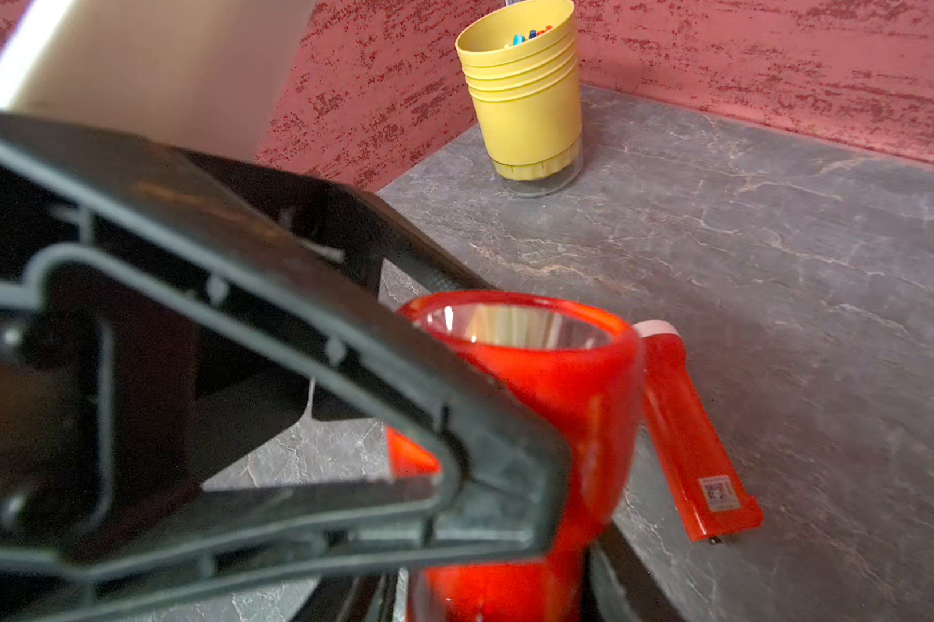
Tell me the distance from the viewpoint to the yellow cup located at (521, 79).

13.7 inches

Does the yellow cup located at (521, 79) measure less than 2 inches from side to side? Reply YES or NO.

NO

